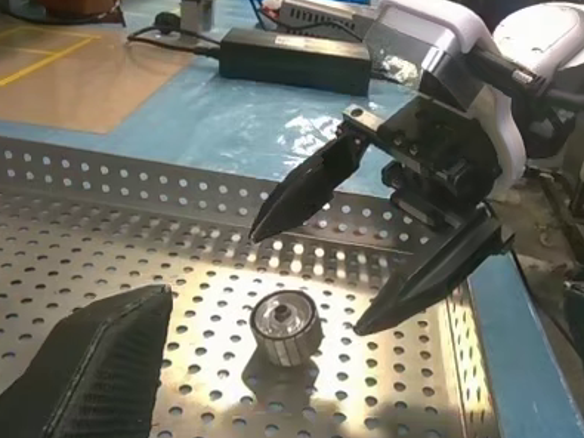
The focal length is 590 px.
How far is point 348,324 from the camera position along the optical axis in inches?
12.80

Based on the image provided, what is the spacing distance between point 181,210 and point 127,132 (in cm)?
18.3

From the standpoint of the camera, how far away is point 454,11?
8.83 inches

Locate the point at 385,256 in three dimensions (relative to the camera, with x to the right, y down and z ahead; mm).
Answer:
(63, 27, 393)

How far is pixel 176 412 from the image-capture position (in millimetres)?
254

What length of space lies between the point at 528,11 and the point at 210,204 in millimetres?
235

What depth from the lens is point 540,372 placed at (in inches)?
11.66

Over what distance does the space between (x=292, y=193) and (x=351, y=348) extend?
0.289 ft

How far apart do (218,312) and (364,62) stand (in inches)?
20.92

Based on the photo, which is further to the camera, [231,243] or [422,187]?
[231,243]

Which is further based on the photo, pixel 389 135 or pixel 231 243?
pixel 231 243

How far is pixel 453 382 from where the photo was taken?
0.29 m

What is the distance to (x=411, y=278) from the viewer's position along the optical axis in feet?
0.81

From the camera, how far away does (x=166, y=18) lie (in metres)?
0.94

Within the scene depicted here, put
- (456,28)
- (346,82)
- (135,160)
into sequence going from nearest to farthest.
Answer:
1. (456,28)
2. (135,160)
3. (346,82)

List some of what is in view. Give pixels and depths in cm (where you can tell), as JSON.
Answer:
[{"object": "roller", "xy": [286, 329], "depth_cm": 28.5}, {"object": "black power adapter", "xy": [292, 56]}]

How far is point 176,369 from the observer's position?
27.8 centimetres

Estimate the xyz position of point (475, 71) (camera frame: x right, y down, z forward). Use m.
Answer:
(0.073, -0.058, 0.232)
